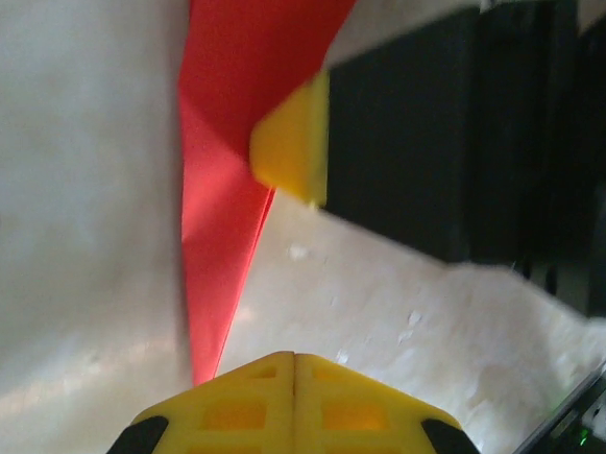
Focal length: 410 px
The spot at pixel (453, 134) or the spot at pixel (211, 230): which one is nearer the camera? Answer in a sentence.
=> It's the spot at pixel (453, 134).
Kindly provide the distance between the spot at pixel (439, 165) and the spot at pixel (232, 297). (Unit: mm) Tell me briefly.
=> Roughly 76 millimetres.
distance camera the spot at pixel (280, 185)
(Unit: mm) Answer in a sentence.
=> That's 114 millimetres.
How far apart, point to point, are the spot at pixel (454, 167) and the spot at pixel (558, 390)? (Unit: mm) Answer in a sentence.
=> That's roughly 330 millimetres.
